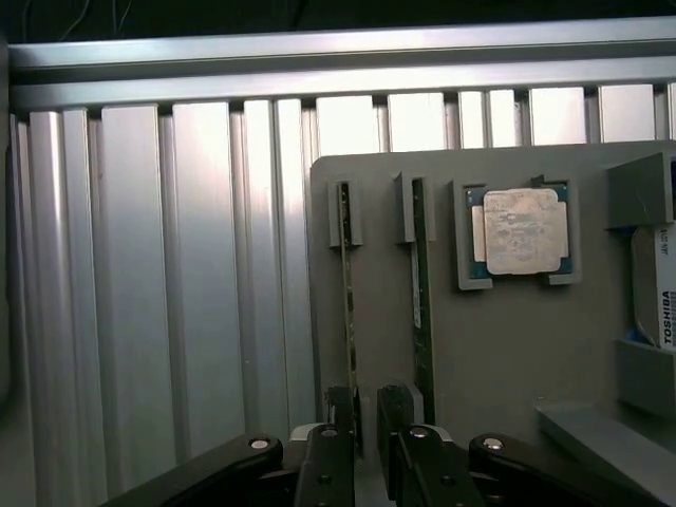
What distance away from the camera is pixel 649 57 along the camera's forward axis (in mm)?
235

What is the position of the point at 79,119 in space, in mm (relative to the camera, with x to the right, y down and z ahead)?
(-144, -78, 230)

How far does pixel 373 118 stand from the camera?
23.3 cm

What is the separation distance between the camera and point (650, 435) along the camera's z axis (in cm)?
22.6

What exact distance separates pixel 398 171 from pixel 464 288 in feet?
0.233

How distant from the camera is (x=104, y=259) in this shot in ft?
0.755

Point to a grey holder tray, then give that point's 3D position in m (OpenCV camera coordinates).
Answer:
(381, 349), at (0.024, 0.048, 0.223)

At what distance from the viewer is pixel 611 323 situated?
225 millimetres

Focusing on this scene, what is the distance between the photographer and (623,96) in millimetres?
233

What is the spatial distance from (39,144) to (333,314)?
0.623ft

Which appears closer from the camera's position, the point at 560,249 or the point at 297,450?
the point at 297,450

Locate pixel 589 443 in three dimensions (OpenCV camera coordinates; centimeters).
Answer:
(11.5, 8.3, 18.6)

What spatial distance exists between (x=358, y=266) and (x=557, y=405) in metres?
0.132

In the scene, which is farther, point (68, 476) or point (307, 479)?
point (68, 476)

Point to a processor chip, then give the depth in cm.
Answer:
(520, 233), 21.0 cm

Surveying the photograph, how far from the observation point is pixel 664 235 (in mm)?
195

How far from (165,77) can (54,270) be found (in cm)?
12.5

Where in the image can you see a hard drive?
(659, 301)

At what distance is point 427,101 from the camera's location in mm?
232

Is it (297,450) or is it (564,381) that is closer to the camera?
(297,450)
